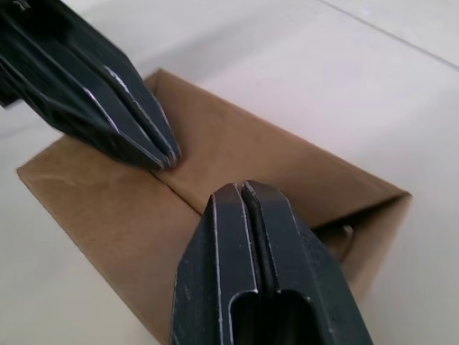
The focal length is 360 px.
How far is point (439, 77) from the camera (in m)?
0.190
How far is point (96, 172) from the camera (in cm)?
11.7
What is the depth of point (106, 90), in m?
0.105
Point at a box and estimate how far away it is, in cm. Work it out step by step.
Location: (132, 219)
Opposite edges: (145, 325), (251, 113)
Size in pixels = √((251 - 145)² + (325 - 113)²) = 237 px
Physical size ≈ 7.2 cm
Depth = focal length · physical size / size in pixels = 360 · 7.2 / 237 = 10.9 cm
